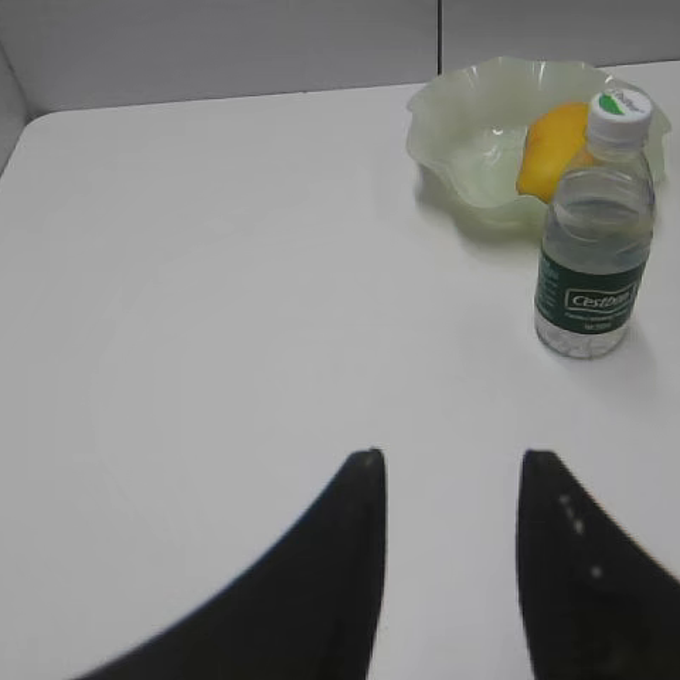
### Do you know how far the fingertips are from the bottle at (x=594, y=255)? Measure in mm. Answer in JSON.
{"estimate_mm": 290}

